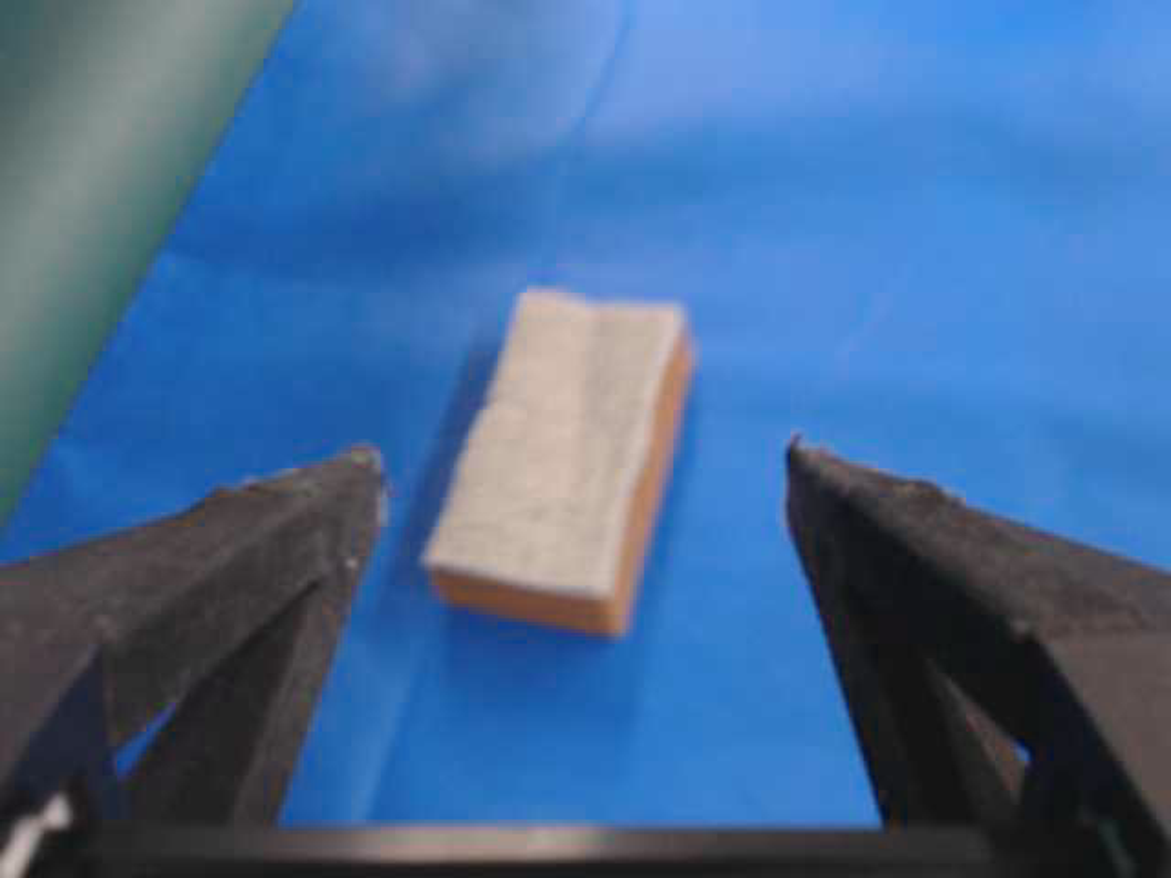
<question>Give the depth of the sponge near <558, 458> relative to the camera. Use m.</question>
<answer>0.355 meters</answer>
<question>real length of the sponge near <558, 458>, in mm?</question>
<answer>110 millimeters</answer>
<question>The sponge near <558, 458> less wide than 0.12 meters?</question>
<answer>yes</answer>
